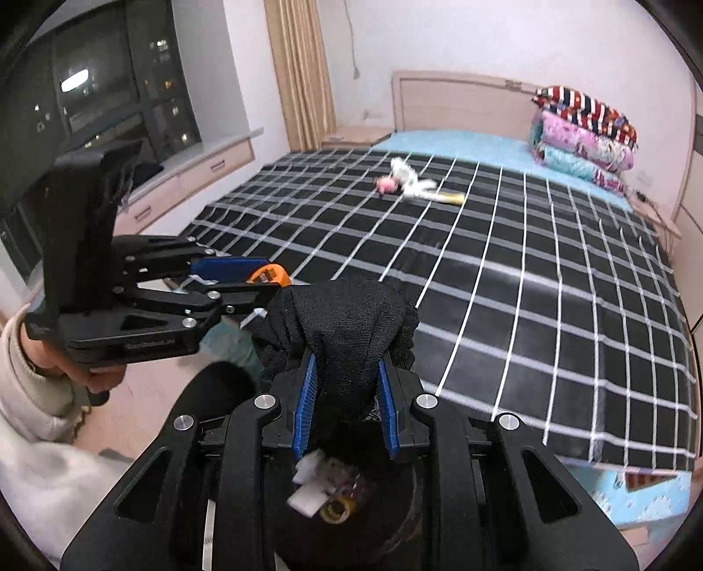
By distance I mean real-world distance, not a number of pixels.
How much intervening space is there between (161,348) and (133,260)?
0.082 meters

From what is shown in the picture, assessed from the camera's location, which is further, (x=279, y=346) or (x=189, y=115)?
(x=189, y=115)

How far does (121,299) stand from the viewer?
0.112 meters

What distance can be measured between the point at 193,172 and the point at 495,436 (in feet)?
5.574

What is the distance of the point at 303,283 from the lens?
0.296 meters

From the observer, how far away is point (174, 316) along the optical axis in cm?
11.6

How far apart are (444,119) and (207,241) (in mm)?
1945

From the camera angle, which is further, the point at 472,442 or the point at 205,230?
the point at 205,230

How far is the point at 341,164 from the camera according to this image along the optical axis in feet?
1.752

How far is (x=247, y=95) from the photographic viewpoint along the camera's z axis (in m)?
1.348

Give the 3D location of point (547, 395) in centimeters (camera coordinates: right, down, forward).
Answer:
(15.9, 8.7, 16.2)

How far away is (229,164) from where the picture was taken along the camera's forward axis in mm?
1468

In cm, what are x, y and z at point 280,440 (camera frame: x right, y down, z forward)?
(-2.0, 4.3, 6.5)

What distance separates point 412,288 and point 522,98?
6.317 ft

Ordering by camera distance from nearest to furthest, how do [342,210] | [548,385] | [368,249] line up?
[548,385]
[368,249]
[342,210]

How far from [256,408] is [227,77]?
79.57 inches

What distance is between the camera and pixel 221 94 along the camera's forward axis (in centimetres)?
137.0

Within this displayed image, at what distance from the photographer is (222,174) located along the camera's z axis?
1447 millimetres

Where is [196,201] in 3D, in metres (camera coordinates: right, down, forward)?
(-0.910, -0.505, 1.348)

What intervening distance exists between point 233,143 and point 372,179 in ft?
4.757

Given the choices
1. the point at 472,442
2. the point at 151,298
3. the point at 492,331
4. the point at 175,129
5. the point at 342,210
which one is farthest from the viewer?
the point at 175,129

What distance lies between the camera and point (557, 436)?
0.443 feet

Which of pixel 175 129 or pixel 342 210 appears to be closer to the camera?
pixel 342 210
